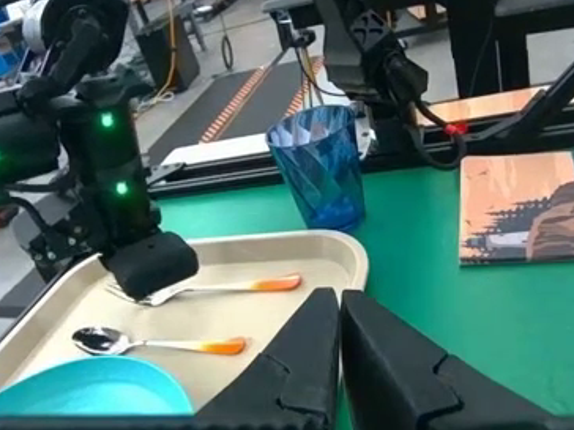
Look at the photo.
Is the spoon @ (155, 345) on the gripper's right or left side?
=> left
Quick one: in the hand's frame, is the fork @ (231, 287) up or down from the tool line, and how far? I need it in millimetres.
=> down 177
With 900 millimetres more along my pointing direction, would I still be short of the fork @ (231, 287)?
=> no
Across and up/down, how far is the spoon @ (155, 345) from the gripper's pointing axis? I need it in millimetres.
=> left 137, down 212
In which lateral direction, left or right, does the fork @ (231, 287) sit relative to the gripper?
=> left
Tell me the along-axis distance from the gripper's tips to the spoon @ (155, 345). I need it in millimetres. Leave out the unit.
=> 303
